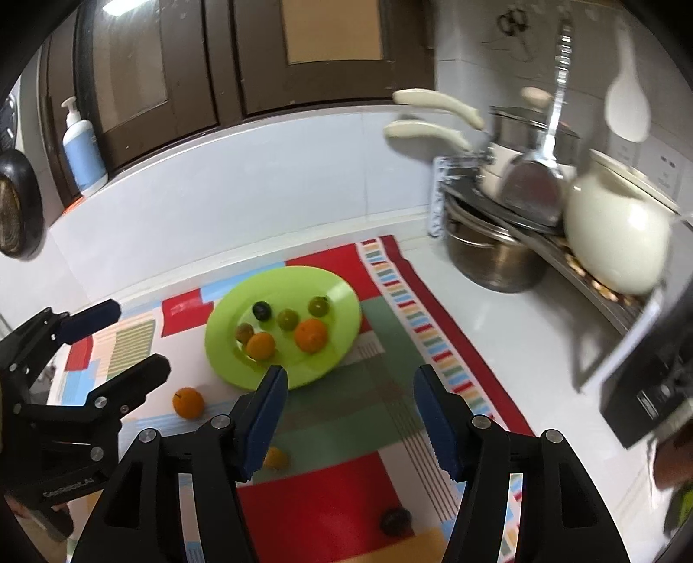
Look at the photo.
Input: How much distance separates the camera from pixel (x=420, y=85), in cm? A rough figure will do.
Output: 37
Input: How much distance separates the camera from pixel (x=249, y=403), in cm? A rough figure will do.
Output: 9
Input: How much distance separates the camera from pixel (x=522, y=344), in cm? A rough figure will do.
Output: 31
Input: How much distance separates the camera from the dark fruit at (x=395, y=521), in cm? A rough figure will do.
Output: 16
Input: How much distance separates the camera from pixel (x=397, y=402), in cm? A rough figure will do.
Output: 27
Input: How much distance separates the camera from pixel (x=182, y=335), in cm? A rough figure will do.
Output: 36
